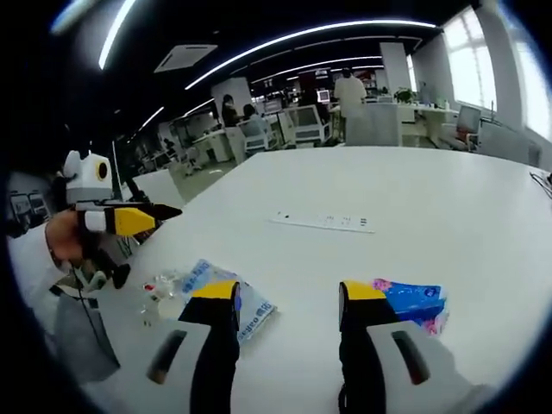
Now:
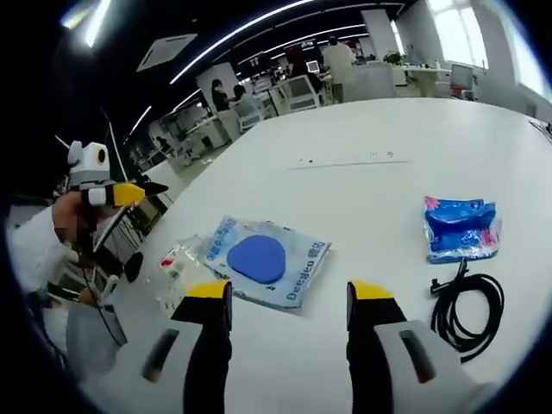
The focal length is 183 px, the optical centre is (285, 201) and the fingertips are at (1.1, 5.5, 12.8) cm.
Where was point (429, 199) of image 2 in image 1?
[381, 281]
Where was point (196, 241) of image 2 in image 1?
[175, 274]
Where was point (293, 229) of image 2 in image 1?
[251, 286]
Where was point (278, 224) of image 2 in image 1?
[240, 278]
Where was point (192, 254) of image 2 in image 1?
[170, 285]
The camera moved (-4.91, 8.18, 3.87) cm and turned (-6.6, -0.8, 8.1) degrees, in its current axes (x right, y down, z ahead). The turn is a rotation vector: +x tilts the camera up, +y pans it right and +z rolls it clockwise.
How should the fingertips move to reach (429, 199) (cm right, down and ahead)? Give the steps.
In image 1: (381, 281)
Lens distortion: too large to triangulate
Depth by eye ≈ 22.1 cm
Right of the camera ≈ 22.6 cm
Down from the camera ≈ -0.3 cm
Offset = (right, down, depth) - fingertips = (22.6, -0.3, 22.1) - (1.1, 5.5, 12.8) = (21.5, -5.8, 9.3) cm
Is that point where the fingertips would close? no
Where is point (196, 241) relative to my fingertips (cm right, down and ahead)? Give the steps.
In image 1: (175, 274)
Lens distortion: too large to triangulate
Depth by eye ≈ 31.1 cm
Right of the camera ≈ -16.9 cm
Down from the camera ≈ 7.4 cm
Offset = (right, down, depth) - fingertips = (-16.9, 7.4, 31.1) - (1.1, 5.5, 12.8) = (-18.0, 1.9, 18.3) cm
Is that point where the fingertips would close? no
